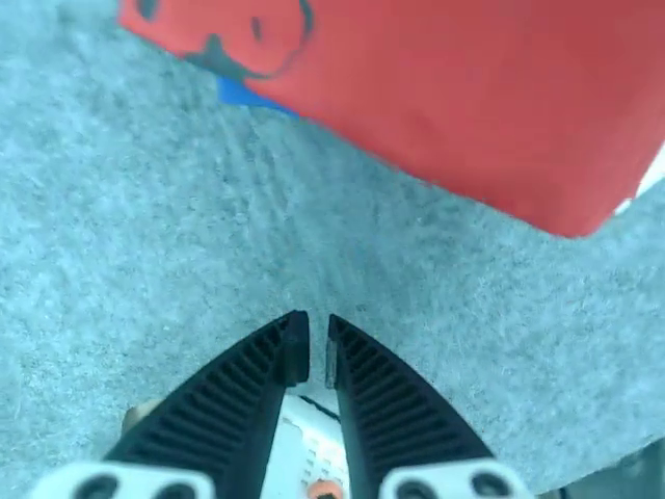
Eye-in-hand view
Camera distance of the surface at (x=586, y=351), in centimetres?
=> 23.3
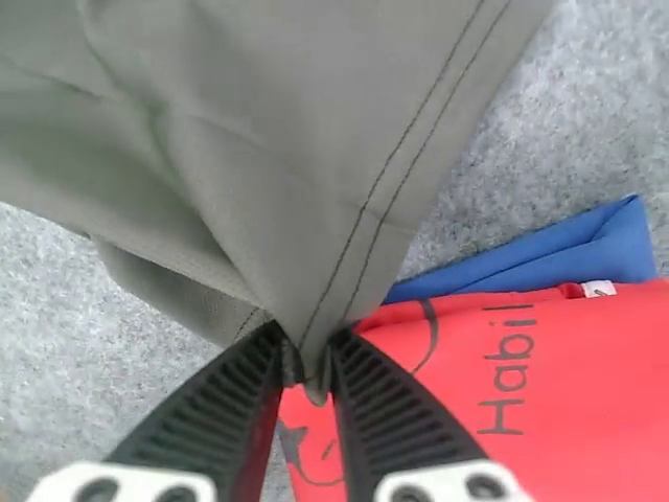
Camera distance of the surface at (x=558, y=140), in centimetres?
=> 18.6
